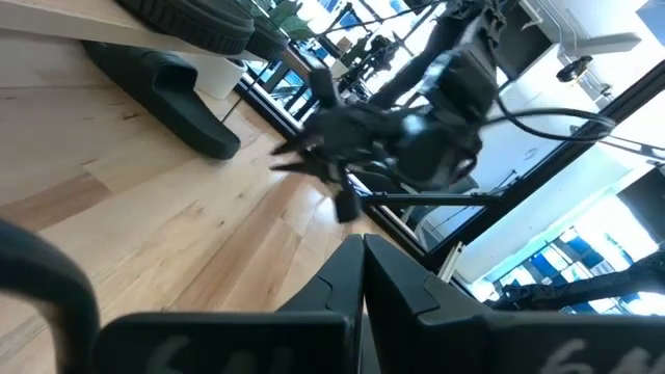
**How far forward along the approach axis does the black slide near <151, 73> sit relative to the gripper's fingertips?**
33.1 cm

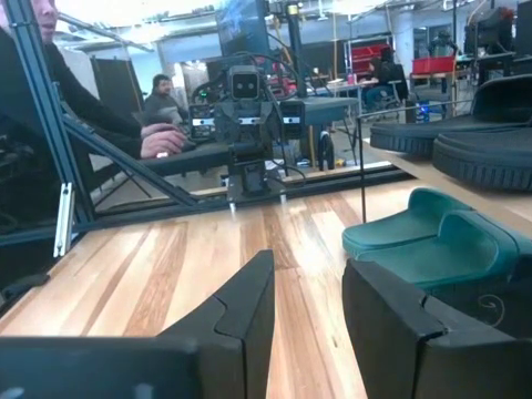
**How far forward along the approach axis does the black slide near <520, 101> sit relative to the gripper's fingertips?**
26.8 cm

